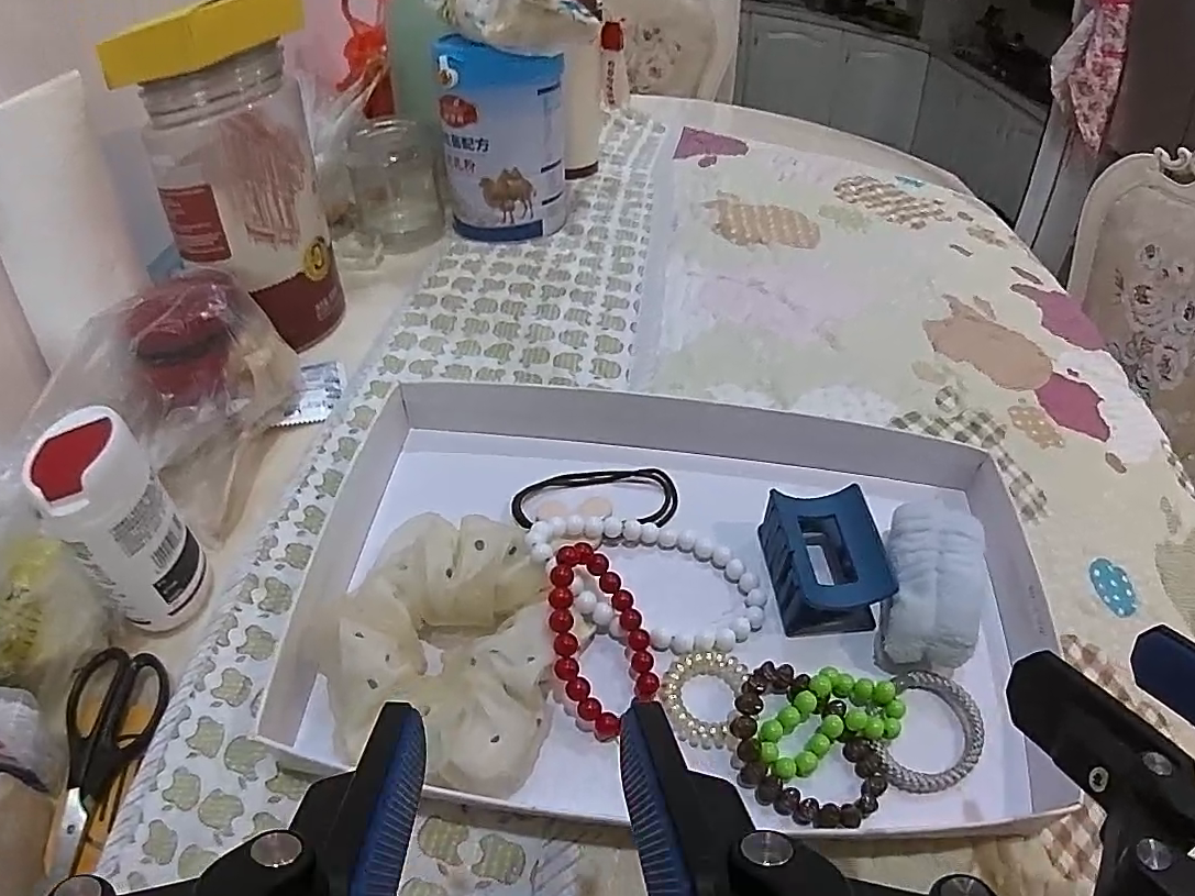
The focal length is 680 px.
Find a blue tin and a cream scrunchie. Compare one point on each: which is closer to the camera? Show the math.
Blue tin: at (504, 141), depth ≈ 44.4 cm
Cream scrunchie: at (438, 646), depth ≈ 26.9 cm
Depths: 26.9 < 44.4
Answer: cream scrunchie
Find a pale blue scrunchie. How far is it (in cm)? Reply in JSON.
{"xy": [932, 586], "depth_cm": 25.5}
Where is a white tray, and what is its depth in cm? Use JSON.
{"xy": [701, 421], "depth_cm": 34.2}
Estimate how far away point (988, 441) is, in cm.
35.6
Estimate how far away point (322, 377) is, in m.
0.412
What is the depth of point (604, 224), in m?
0.523
